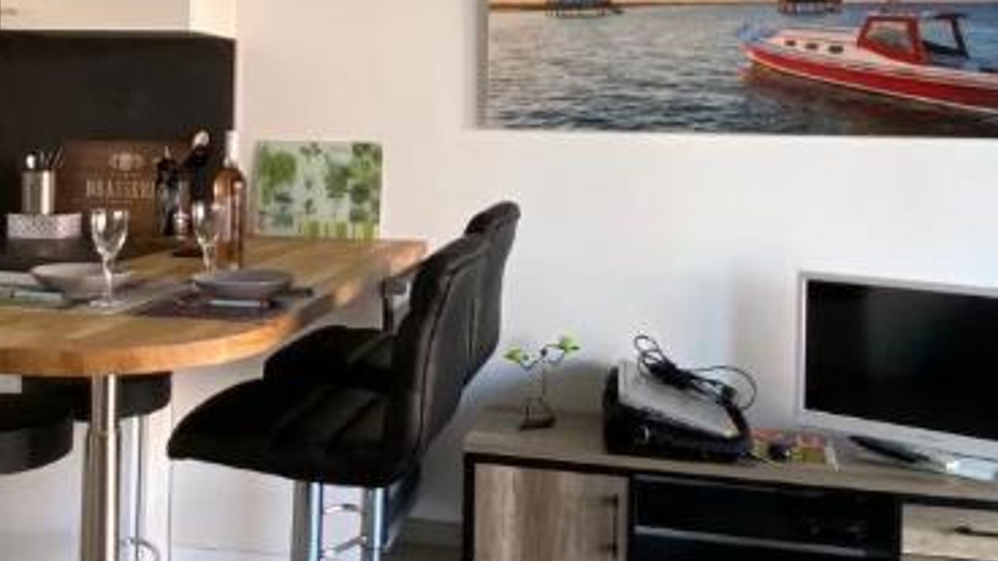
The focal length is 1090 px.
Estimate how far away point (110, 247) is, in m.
2.084
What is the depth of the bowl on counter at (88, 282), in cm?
221.7
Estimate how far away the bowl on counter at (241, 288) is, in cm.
210.4
